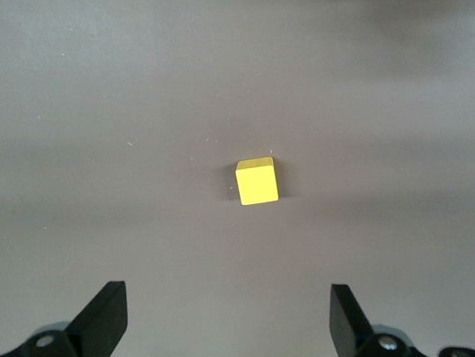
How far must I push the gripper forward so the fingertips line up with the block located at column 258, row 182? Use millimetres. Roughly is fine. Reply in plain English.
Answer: Still 287 millimetres.
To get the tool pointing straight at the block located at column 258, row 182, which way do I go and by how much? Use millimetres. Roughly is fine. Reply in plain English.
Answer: Jog 18 millimetres to the right and 5 millimetres up.
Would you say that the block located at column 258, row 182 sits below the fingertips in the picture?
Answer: No.
